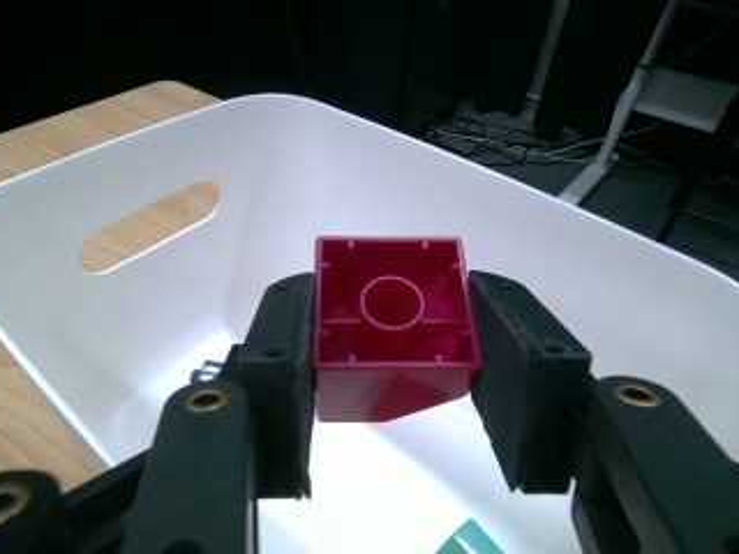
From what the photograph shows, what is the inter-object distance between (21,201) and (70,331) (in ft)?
0.228

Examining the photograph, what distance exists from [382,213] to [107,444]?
0.192 metres

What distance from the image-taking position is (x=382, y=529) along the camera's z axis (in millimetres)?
250

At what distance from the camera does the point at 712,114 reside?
1644mm

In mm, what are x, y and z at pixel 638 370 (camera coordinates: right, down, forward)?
(114, 40, 217)

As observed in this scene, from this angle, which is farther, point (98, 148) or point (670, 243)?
point (670, 243)

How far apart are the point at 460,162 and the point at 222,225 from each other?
0.141 metres

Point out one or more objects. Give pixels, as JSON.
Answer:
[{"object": "dark red brick", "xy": [393, 326]}]

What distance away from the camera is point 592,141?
6.769 feet

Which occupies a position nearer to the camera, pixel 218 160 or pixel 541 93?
pixel 218 160

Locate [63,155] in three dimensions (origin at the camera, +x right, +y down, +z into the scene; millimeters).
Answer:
(-299, -119, 476)

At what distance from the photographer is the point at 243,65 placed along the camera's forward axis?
1424 millimetres

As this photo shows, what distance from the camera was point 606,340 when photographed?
0.223 m

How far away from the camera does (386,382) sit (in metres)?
0.095

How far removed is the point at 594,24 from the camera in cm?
182.4

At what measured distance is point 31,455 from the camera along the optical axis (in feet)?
0.851

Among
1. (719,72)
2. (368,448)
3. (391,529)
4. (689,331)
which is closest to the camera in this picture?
(689,331)

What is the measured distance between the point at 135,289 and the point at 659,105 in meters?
1.918
